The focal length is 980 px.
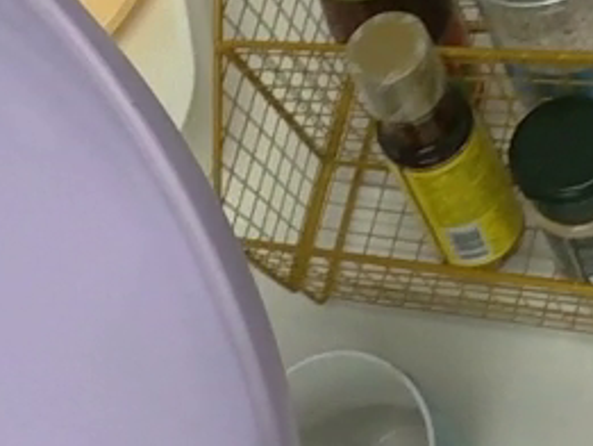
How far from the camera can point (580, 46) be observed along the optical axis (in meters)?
0.357

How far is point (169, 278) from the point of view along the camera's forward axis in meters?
0.153

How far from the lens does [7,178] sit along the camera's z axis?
168mm

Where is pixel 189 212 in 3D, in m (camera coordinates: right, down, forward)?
(-0.013, -0.001, 0.121)

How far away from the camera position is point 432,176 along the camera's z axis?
0.370 metres

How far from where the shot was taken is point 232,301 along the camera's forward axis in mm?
122

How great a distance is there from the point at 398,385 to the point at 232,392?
0.812 ft

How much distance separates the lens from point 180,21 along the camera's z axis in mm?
617

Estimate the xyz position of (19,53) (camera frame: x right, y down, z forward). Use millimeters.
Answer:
(-43, -26, 157)

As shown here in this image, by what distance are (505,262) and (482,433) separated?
0.270ft

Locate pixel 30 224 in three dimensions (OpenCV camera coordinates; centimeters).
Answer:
(-4.5, 0.0, 16.7)

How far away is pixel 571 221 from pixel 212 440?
0.231 meters

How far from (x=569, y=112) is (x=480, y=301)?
0.512ft

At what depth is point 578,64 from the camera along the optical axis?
344 mm

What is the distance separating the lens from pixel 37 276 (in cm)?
17.0

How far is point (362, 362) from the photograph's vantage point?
1.289ft
